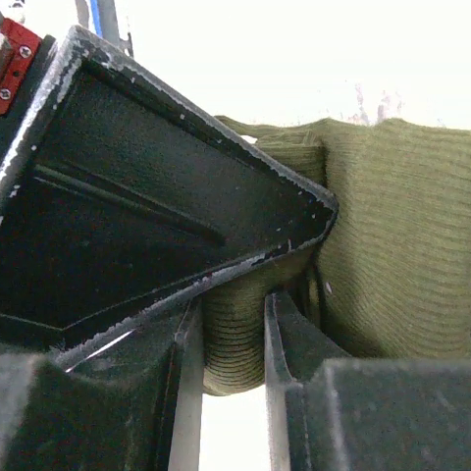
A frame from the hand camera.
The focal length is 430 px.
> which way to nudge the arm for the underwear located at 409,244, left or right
Should be right.
